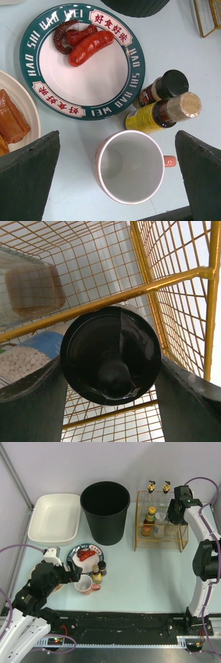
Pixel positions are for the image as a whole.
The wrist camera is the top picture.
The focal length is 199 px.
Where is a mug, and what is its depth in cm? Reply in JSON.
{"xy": [130, 166], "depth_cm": 29.2}
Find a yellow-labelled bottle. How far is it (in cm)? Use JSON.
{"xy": [162, 110], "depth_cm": 23.2}
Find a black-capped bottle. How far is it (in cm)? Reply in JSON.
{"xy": [165, 87], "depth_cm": 25.7}
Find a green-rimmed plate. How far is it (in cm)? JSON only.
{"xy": [97, 79], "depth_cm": 33.4}
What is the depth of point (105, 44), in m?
0.332
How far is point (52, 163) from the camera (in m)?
0.133
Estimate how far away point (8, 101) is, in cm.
27.2
